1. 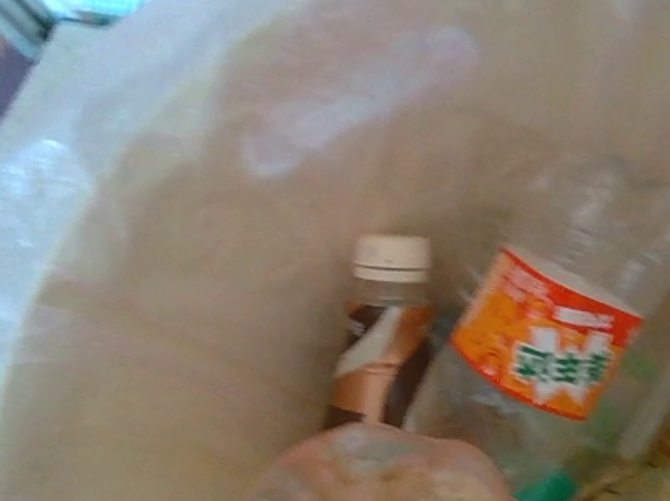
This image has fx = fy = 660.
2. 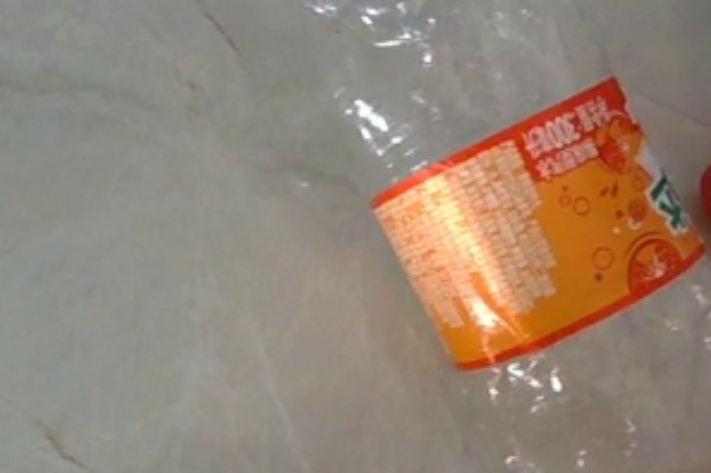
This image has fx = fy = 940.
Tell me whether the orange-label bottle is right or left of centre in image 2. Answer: Right.
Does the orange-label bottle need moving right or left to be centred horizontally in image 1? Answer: Left.
